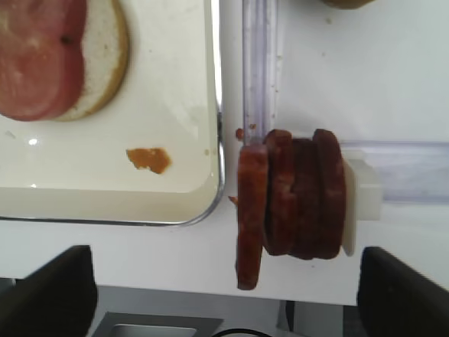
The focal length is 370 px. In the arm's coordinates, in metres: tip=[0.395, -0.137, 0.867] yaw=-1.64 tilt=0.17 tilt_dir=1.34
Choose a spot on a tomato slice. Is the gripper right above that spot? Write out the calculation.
Tomato slice: at (32, 63)
Going straight down, the gripper lands at: (236, 242)
Error right in the picture ≈ -0.111 m
Error up in the picture ≈ 0.057 m
Picture right, in the arm's axes = (cos(yaw), sin(yaw)) = (cos(-1.64), sin(-1.64)) = (-0.069, -0.998)
Picture up, in the arm's axes = (-sin(yaw), cos(yaw)) = (0.998, -0.069)
Move = error right × picture right + error up × picture up = -0.111 × (-0.069, -0.998) + 0.057 × (0.998, -0.069) = (0.065, 0.107) m
Target = tip + move = (0.395, -0.137) + (0.065, 0.107) = (0.460, -0.030) m
Length of the move = √(0.065² + 0.107²) = 0.125 m
Lined up (within 0.02 m)? 0.125 ≥ 0.02, so no
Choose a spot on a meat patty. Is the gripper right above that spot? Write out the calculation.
Meat patty: at (253, 156)
Going straight down, the gripper lands at: (236, 242)
Error right in the picture ≈ 0.003 m
Error up in the picture ≈ 0.026 m
Picture right, in the arm's axes = (cos(yaw), sin(yaw)) = (cos(-1.64), sin(-1.64)) = (-0.069, -0.998)
Picture up, in the arm's axes = (-sin(yaw), cos(yaw)) = (0.998, -0.069)
Move = error right × picture right + error up × picture up = 0.003 × (-0.069, -0.998) + 0.026 × (0.998, -0.069) = (0.026, -0.005) m
Target = tip + move = (0.395, -0.137) + (0.026, -0.005) = (0.421, -0.142) m
Length of the move = √(0.026² + (-0.005)²) = 0.026 m
Lined up (within 0.02 m)? 0.026 ≥ 0.02, so no
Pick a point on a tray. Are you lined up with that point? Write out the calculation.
Tray: at (47, 170)
Going straight down, the gripper lands at: (236, 242)
Error right in the picture ≈ -0.128 m
Error up in the picture ≈ -0.008 m, after correcting for the viewing angle (in raw pixels, the point is above the landing spot)
Picture right, in the arm's axes = (cos(yaw), sin(yaw)) = (cos(-1.64), sin(-1.64)) = (-0.069, -0.998)
Picture up, in the arm's axes = (-sin(yaw), cos(yaw)) = (0.998, -0.069)
Move = error right × picture right + error up × picture up = -0.128 × (-0.069, -0.998) + (-0.008) × (0.998, -0.069) = (0.001, 0.128) m
Target = tip + move = (0.395, -0.137) + (0.001, 0.128) = (0.396, -0.009) m
Length of the move = √(0.001² + 0.128²) = 0.128 m
Lined up (within 0.02 m)? 0.128 ≥ 0.02, so no
